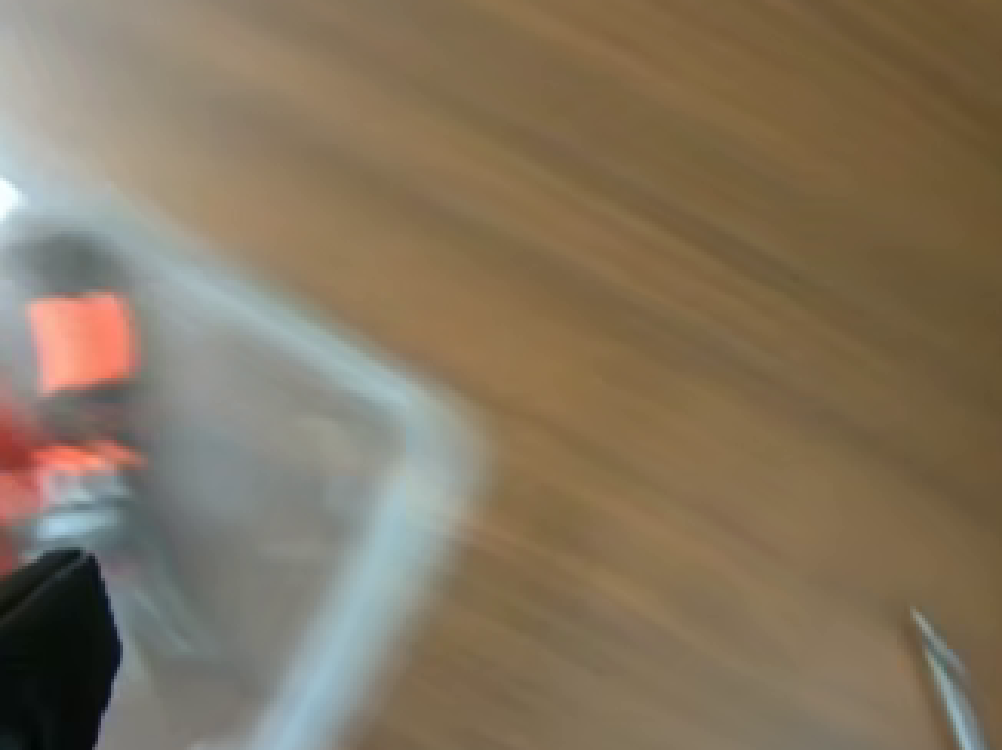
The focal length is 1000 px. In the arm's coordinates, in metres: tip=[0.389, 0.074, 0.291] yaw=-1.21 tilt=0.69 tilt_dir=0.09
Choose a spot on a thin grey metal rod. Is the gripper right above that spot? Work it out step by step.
Thin grey metal rod: at (945, 690)
Going straight down, the gripper lands at: (426, 510)
Gap right in the picture ≈ 0.213 m
Gap up in the picture ≈ -0.073 m
Picture right, in the arm's axes = (cos(yaw), sin(yaw)) = (cos(-1.21), sin(-1.21)) = (0.353, -0.936)
Picture up, in the arm's axes = (-sin(yaw), cos(yaw)) = (0.936, 0.353)
Move = gap right · picture right + gap up · picture up = 0.213 · (0.353, -0.936) + (-0.073) · (0.936, 0.353) = (0.007, -0.225) m
Goal = tip + move = (0.389, 0.074) + (0.007, -0.225) = (0.396, -0.151) m
Length of the move = √(0.007² + (-0.225)²) = 0.225 m
Lined up (within 0.02 m)? 0.225 ≥ 0.02, so no
